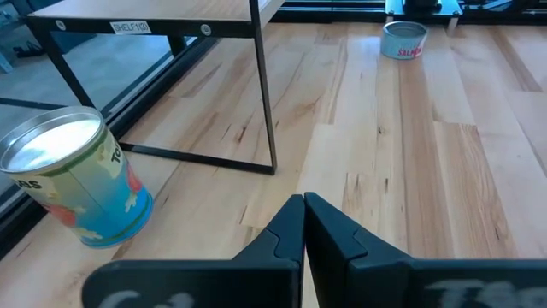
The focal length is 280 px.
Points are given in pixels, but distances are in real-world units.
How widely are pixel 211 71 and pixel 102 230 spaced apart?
11.60 inches

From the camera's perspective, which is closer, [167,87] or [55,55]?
[55,55]

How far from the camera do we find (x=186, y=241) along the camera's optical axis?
0.23 metres

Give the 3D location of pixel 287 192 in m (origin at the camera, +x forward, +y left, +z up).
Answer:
(0.260, -0.011, -0.033)

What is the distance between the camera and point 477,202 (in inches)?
9.30

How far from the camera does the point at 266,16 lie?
0.637 feet

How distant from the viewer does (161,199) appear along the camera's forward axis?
265 mm

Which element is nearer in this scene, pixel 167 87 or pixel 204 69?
pixel 167 87

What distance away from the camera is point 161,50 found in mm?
2545

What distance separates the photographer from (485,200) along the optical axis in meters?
0.24

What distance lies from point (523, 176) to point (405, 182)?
0.11 metres

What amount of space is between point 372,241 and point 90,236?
0.764ft

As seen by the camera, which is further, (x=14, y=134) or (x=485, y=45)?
(x=485, y=45)

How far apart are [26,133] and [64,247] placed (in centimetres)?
10.3

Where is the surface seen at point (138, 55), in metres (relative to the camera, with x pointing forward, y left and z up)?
(2.507, 1.252, 0.928)

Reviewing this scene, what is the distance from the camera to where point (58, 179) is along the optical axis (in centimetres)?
17.4

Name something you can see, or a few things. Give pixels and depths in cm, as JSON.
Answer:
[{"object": "blue-labelled can", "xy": [76, 174], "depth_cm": 18.0}, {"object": "thin black post", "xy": [262, 85], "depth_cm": 20.9}]

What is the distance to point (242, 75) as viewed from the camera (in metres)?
0.42
